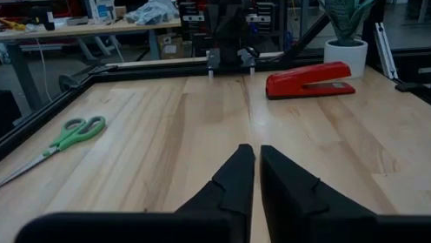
> If I'm looking through this camera, how far away is the scissors at (65, 137) (millimeters)?
In this image, the depth of the scissors at (65, 137) is roughly 482 millimetres.
> What is the distance between the camera and the spot at (336, 25) (millimeters)?
The estimated depth of the spot at (336, 25) from the camera is 616 millimetres.
> Which is at a greater distance from the camera, the spot at (147, 67) or the spot at (371, 130)?
Of the spot at (147, 67) and the spot at (371, 130), the more distant from the viewpoint is the spot at (147, 67).
> Which is nearer to us in this shot, the spot at (145, 29) or the spot at (21, 55)?
Comparing the spot at (145, 29) with the spot at (21, 55), the nearer to the camera is the spot at (145, 29).
> So is the spot at (99, 118) further from the camera than 700 millimetres, would you say? Reply YES or NO.
NO
